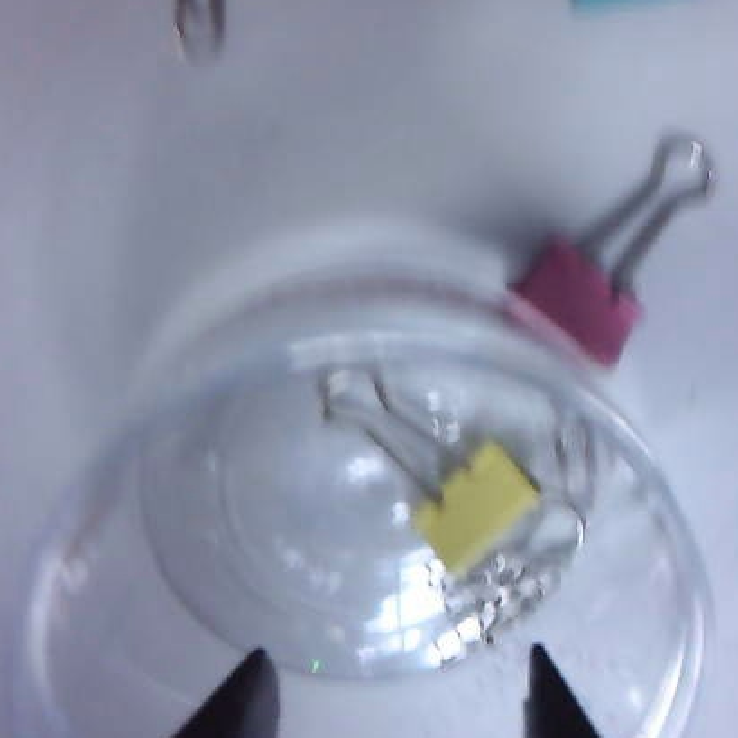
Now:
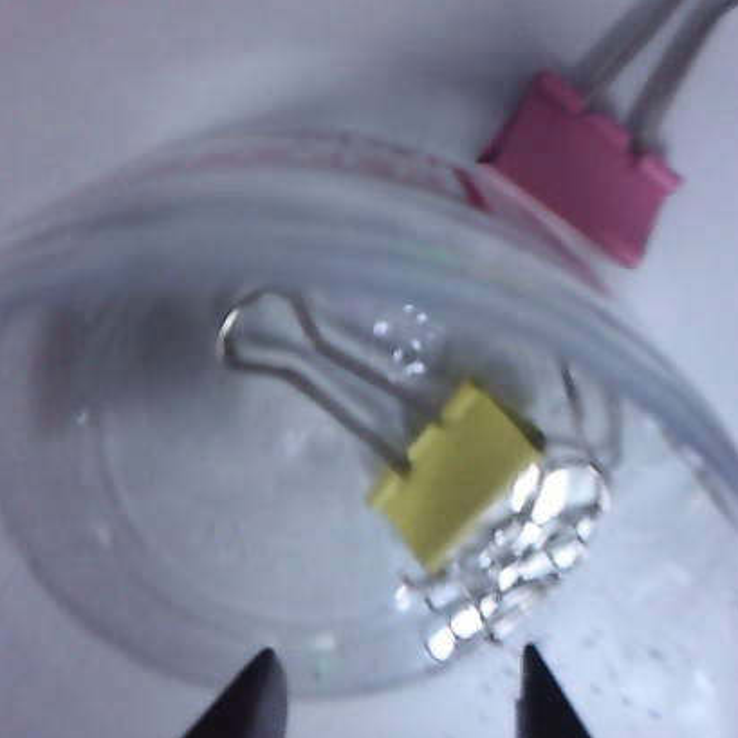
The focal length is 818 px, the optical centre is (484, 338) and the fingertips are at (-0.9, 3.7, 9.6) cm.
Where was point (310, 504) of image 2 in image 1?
[368, 523]
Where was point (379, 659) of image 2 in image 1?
[402, 652]
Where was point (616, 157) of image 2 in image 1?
[602, 293]
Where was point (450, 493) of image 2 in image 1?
[469, 520]
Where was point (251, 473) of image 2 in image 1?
[329, 498]
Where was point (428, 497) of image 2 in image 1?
[454, 522]
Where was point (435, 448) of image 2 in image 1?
[462, 484]
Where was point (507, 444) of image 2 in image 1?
[514, 487]
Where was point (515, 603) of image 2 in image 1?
[509, 615]
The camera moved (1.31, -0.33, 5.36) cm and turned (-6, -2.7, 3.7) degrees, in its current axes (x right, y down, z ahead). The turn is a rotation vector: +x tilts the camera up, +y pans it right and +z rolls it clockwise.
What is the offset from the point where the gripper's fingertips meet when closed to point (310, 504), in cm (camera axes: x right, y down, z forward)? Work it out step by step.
In image 1: (368, 523)
Lens distortion: small
Without the rotation = (368, 523) rotated by (6, 2.7, -3.7) degrees = (418, 440)
Parallax in x = 418 − 310 = 108 px
Pixels from centre = 418 − 484 = -66 px
Depth = (focal length × move right − pixels from centre × move ahead) ÷ parallax = (818 × 1.31 − (-66) × 5.36) ÷ 108 = (1071.58 − (-353.76)) ÷ 108 = 1425.34 ÷ 108 = 13.2 cm
Right of the camera = (x − centre x) × depth ÷ focal length = (310 − 484) × 13.2 ÷ 818 = -2.8 cm
Down from the camera = (y − centre y) × depth ÷ focal length = (504 − 338) × 13.2 ÷ 818 = 2.7 cm
From the fingertips = (right, down, depth) − fingertips = (-2.8, 2.7, 13.2) − (-0.9, 3.7, 9.6) = (-1.9, -1.0, 3.6) cm
If I closed now, would that point be between the fingertips? no
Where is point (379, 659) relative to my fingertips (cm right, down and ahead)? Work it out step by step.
In image 1: (402, 652)
Lens distortion: small
Without the rotation = (402, 652) rotated by (6, 2.7, -3.7) degrees = (460, 560)
Parallax in y = 560 − 659 = -99 px
Pixels from centre = 560 − 338 = 222 px
Depth = (focal length × move down − pixels from centre × move ahead) ÷ parallax = (818 × (-0.33) − 222 × 5.36) ÷ (-99) = (-269.94 − 1189.92) ÷ (-99) = -1459.86 ÷ (-99) = 14.7 cm
Right of the camera = (x − centre x) × depth ÷ focal length = (379 − 484) × 14.7 ÷ 818 = -1.9 cm
Down from the camera = (y − centre y) × depth ÷ focal length = (659 − 338) × 14.7 ÷ 818 = 5.8 cm
From the fingertips = (right, down, depth) − fingertips = (-1.9, 5.8, 14.7) − (-0.9, 3.7, 9.6) = (-1.0, 2.1, 5.1) cm
If I closed now, would that point be between the fingertips? no
